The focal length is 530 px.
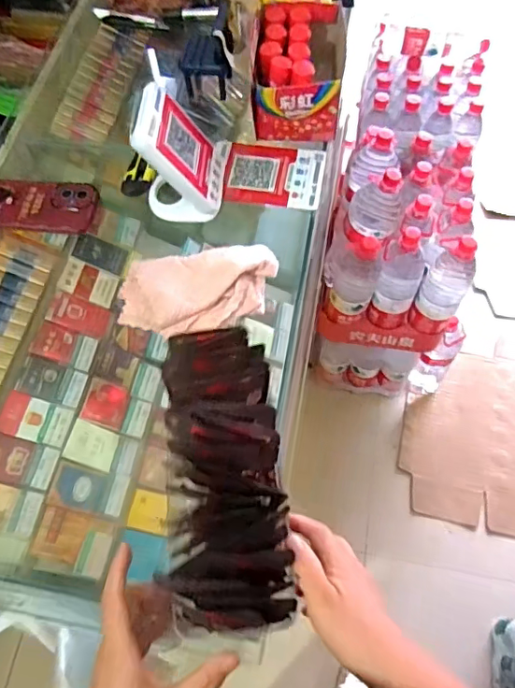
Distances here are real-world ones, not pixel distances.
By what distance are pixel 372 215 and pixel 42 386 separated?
691 mm

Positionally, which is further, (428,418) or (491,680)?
(428,418)

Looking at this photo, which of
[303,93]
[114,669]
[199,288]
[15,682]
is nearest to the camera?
[114,669]

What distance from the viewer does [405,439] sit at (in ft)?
5.079

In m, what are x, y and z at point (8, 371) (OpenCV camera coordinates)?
(-0.352, 0.039, 0.741)

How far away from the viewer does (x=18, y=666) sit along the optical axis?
1238 mm

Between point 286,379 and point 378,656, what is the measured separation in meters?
0.657

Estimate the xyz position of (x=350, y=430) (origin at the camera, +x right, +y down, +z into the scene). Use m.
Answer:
(0.274, 0.256, 1.564)

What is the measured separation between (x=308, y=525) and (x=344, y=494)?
41.12 inches

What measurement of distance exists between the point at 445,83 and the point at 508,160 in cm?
145.4

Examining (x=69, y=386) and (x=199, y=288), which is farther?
(x=69, y=386)

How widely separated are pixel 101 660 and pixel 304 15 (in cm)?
82.8

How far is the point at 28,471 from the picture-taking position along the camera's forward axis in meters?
0.708

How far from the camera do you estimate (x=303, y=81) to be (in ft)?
2.332

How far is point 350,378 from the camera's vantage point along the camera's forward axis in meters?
1.505

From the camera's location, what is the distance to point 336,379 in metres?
1.514

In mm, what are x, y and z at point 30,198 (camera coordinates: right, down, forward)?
(-318, -203, 739)

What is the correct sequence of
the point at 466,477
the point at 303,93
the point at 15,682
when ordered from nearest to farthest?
1. the point at 303,93
2. the point at 15,682
3. the point at 466,477

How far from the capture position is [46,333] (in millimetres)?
786

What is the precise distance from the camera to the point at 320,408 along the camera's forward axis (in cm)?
155.9

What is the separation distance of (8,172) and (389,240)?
691mm

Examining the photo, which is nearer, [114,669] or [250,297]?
[114,669]

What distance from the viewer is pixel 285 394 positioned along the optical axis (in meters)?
1.013
